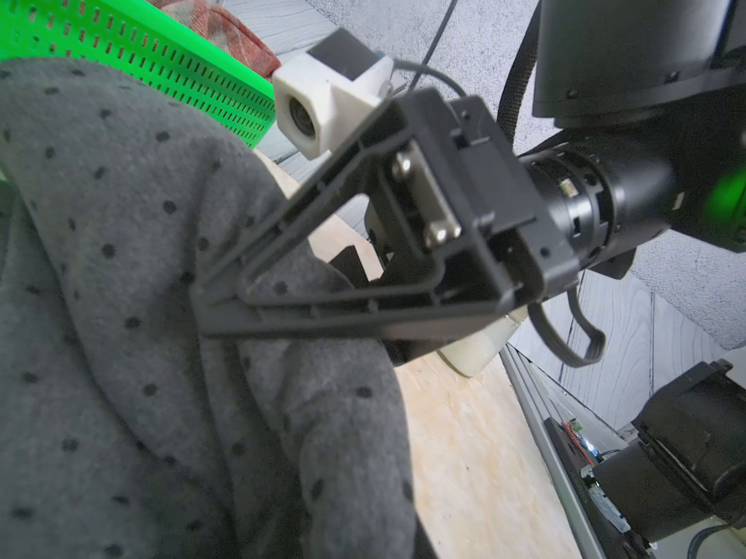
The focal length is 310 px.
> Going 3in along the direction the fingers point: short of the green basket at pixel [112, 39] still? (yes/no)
Yes.
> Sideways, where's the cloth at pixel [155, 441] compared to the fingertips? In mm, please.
Left by 57mm.
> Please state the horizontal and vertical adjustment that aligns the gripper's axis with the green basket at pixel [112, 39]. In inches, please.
Left by 4.9in, up by 5.0in.
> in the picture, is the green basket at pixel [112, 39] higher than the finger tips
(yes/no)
Yes.
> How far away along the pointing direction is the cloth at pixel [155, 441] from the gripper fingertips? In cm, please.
0.6cm.
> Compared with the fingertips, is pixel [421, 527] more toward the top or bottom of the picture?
Bottom.
